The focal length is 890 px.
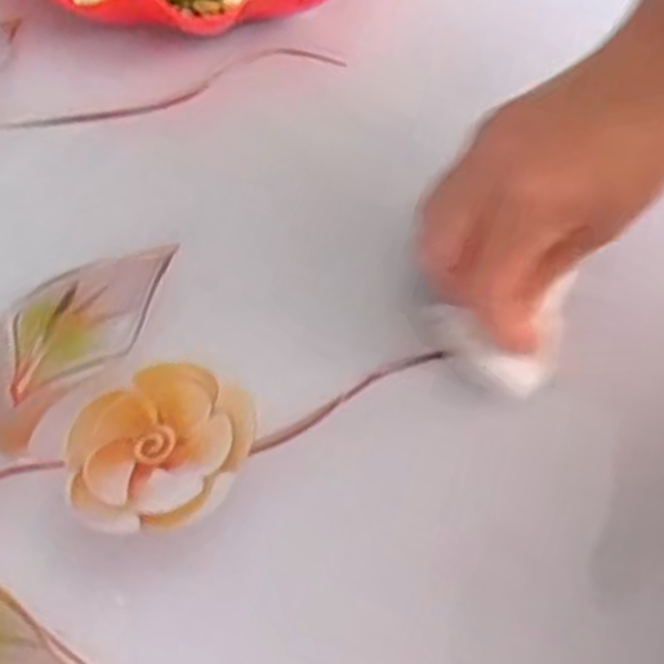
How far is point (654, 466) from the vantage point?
55.8 cm

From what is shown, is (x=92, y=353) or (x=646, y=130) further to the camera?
(x=92, y=353)

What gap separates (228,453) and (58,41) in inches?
9.60

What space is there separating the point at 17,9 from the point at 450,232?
0.917 ft

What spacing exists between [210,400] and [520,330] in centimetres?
12.9

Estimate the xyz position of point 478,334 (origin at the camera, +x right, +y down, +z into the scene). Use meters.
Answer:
(0.062, 0.001, 0.372)

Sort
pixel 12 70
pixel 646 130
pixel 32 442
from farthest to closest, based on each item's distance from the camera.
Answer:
pixel 12 70
pixel 32 442
pixel 646 130

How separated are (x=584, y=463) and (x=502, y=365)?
0.746 feet

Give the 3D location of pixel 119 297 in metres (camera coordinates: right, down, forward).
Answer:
(-0.089, -0.015, 0.391)

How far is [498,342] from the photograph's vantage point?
0.37 m

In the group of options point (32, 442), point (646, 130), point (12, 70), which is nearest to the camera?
point (646, 130)

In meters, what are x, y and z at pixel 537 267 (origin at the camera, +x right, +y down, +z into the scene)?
(0.081, -0.025, 0.346)

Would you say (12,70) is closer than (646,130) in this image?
No

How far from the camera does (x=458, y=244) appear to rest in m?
0.34

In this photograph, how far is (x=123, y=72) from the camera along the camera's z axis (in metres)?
0.45

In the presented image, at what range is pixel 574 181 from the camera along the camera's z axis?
32.3 cm

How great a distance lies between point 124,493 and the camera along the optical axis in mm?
344

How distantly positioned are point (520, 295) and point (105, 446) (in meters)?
0.17

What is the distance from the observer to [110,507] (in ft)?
1.12

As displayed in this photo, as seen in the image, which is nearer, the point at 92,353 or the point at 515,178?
the point at 515,178

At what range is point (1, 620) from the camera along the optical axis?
31.8cm

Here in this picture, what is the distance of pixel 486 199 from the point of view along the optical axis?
0.33 m
